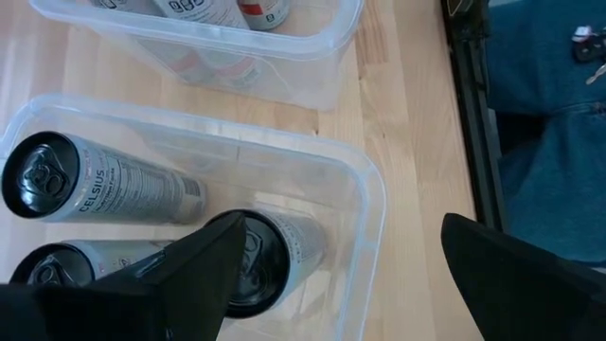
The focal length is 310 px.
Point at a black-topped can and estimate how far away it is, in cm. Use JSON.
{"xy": [72, 180], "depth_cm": 18.5}
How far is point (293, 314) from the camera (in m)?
0.30
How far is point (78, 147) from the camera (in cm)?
18.9
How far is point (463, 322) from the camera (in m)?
0.28
